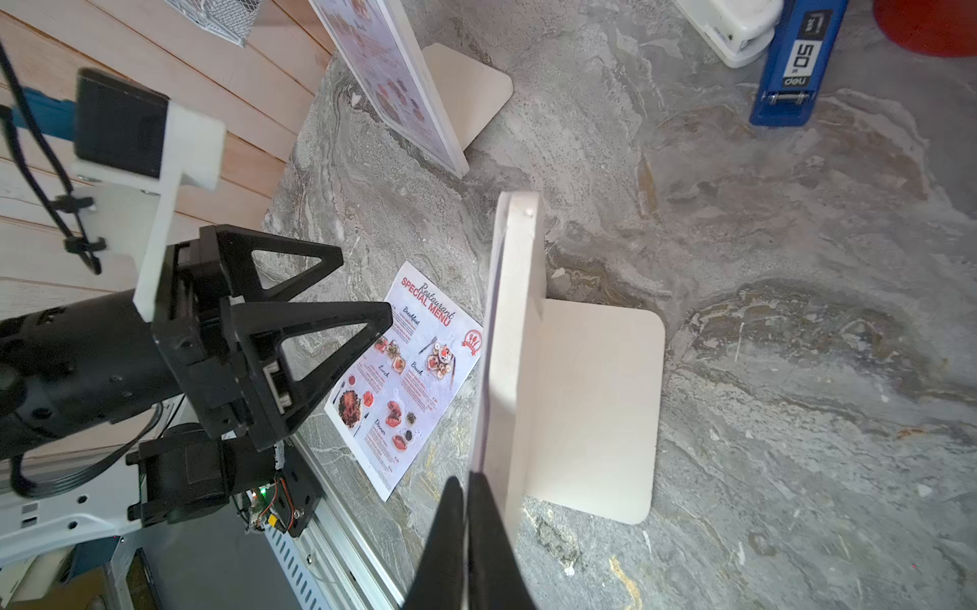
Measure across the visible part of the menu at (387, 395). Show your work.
True size ≈ 20.6 cm
Edges: (352, 451), (449, 297)
Apparent size = sqrt((449 - 352)^2 + (451 - 297)^2) = 182 px
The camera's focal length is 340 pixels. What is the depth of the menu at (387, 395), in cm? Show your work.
Distance from the camera = focal length * true size / apparent size = 340 * 20.6 / 182 = 38.5 cm
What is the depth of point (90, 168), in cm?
13.4
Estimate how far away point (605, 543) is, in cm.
26.2
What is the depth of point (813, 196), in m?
0.23
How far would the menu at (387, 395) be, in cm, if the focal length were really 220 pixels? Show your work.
Distance from the camera = focal length * true size / apparent size = 220 * 20.6 / 182 = 24.9 cm
